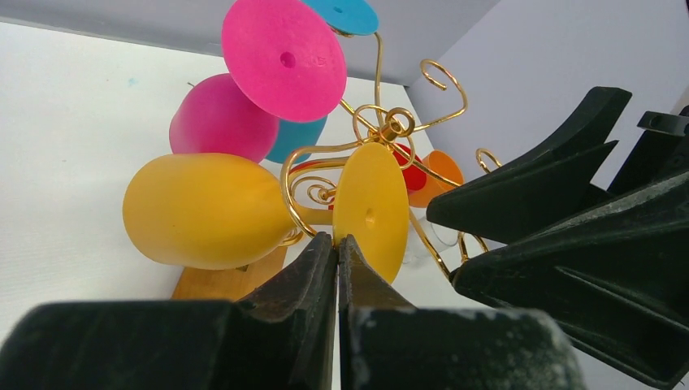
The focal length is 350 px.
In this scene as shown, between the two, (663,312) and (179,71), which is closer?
(663,312)

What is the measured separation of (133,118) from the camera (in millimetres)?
495

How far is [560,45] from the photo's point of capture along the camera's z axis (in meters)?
0.710

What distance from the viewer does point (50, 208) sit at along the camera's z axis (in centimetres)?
39.3

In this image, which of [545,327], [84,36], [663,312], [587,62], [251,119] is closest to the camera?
[545,327]

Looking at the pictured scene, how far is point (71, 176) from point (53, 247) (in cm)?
9.0

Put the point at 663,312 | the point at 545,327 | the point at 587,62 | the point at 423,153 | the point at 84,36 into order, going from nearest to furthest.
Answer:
the point at 545,327
the point at 663,312
the point at 84,36
the point at 587,62
the point at 423,153

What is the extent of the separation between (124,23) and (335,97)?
525 mm

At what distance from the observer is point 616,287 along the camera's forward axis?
12.8 cm

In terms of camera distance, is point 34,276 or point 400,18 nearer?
point 34,276

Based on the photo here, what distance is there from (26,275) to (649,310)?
498 mm

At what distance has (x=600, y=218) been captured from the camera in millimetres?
126

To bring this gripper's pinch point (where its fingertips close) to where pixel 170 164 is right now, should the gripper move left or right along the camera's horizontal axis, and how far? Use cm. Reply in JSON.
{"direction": "left", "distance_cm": 10.7}

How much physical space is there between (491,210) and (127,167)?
45.8 cm

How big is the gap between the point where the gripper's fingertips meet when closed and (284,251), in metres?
0.384

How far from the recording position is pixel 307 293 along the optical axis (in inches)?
3.28

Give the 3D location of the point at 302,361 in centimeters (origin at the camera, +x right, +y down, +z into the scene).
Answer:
(-0.8, 2.8, 6.0)

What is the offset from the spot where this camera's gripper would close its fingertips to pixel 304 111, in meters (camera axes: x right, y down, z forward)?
(-0.020, -0.064, 0.043)

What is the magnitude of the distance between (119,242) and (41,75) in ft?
0.814

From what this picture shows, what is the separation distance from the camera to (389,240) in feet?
0.587

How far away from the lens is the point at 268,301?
7.8cm

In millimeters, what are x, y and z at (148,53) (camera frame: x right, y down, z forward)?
(-320, -233, 556)

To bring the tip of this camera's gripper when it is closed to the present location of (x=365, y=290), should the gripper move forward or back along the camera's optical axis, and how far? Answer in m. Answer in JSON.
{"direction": "back", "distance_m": 0.064}

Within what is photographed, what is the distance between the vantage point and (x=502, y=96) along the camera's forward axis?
31.88 inches

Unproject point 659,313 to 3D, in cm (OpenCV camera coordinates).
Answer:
(11.0, 4.0, 12.4)

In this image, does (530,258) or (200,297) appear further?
(200,297)

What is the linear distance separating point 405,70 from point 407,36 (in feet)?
0.429
